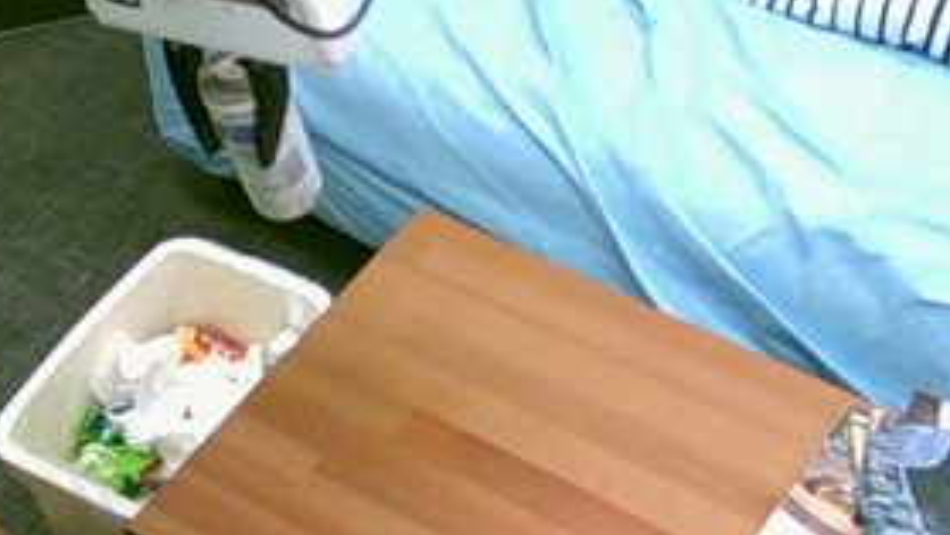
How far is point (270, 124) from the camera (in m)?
0.954
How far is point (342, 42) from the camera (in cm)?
87.7
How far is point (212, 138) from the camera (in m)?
0.991
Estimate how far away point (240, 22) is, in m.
0.894
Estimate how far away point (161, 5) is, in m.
0.921
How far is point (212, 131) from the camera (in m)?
0.988
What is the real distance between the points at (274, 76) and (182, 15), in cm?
7.4
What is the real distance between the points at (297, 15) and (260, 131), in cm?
11.7
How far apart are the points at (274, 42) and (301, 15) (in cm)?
3.5
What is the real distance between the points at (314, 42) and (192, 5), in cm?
9.6
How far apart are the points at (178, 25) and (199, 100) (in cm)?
6.5
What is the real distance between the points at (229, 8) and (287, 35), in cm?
4.5
